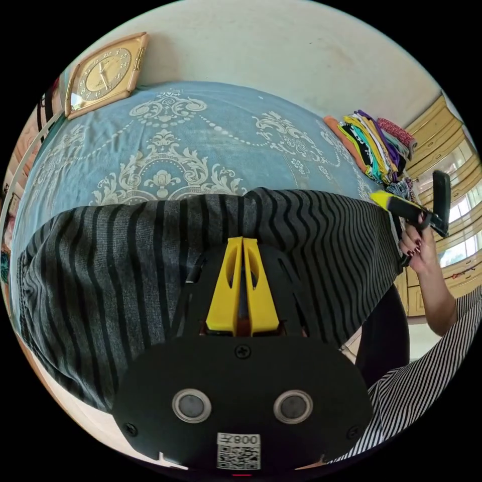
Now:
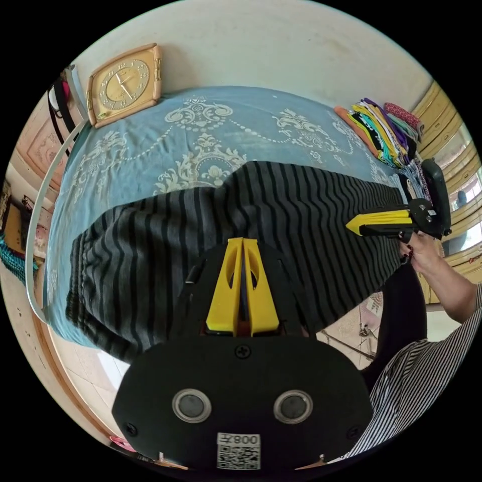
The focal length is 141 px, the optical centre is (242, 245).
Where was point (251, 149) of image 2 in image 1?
[216, 151]
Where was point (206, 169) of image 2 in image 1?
[152, 174]
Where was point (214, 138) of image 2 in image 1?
[173, 135]
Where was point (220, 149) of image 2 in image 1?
[176, 149]
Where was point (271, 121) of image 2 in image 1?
[250, 121]
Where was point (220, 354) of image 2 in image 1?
on the gripper
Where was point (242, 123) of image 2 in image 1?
[213, 120]
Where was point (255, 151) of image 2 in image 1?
[220, 154]
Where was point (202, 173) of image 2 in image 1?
[145, 180]
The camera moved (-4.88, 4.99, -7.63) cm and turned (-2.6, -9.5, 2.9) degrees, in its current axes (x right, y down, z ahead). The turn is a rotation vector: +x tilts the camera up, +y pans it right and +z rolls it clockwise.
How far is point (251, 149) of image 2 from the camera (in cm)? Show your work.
Match in image 1: (216, 151)
Lens distortion: too large to triangulate
Depth ~ 33.3 cm
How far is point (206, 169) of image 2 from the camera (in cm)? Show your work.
Match in image 1: (152, 174)
Lens distortion: too large to triangulate
Depth ~ 29.9 cm
